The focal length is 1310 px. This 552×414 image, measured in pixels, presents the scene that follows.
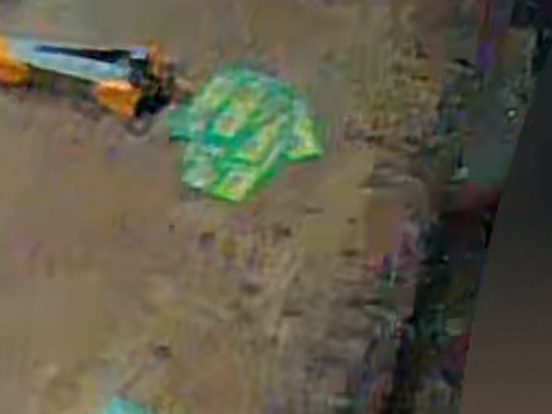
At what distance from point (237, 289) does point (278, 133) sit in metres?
0.107

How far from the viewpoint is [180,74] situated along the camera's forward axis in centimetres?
69.4

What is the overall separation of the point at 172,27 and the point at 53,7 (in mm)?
75

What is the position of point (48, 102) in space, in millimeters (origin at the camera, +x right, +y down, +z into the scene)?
(-116, -53, 683)

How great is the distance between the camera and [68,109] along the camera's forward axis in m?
0.681

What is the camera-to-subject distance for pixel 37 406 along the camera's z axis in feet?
1.951

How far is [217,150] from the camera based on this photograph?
2.154ft

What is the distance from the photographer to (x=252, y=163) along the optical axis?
65.3 cm

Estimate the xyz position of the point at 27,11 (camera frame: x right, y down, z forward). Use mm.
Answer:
(-149, -117, 800)

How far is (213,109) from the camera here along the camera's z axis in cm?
67.8

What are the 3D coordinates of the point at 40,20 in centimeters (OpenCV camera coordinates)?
(-14.2, -11.2, 80.4)

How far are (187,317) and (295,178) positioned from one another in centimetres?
10.1

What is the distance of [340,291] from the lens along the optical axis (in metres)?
0.584

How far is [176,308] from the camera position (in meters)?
0.579

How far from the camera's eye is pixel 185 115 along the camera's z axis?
2.207ft
